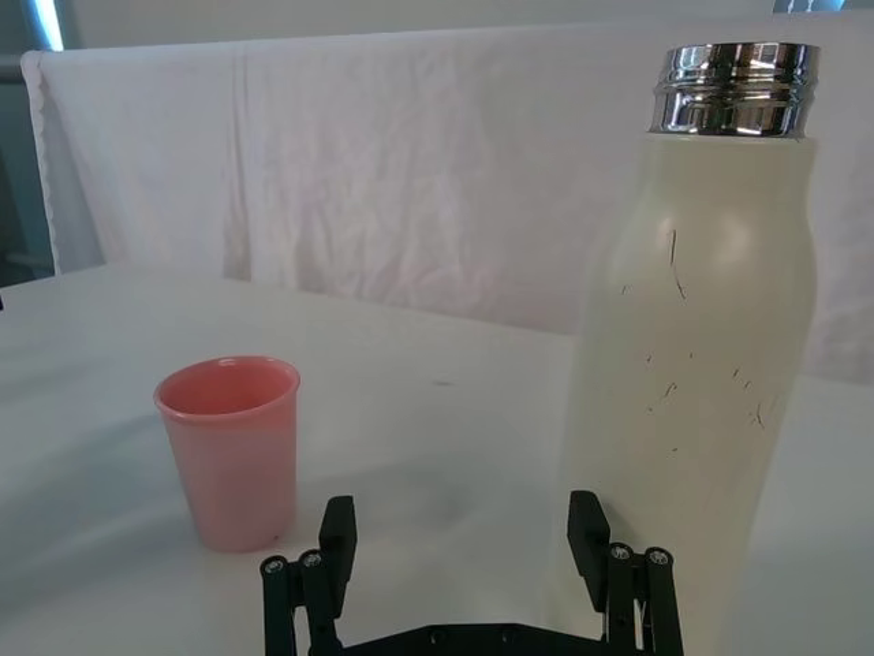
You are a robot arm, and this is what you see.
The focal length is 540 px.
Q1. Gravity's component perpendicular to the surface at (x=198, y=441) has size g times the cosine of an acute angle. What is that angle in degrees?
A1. Approx. 84°.

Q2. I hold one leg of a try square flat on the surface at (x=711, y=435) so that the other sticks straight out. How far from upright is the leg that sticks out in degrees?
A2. Approx. 89°.

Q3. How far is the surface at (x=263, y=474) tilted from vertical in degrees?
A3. Approx. 7°.

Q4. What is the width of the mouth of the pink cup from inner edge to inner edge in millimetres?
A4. Approx. 61 mm.

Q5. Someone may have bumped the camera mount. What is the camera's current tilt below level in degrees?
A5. Approx. 20°.

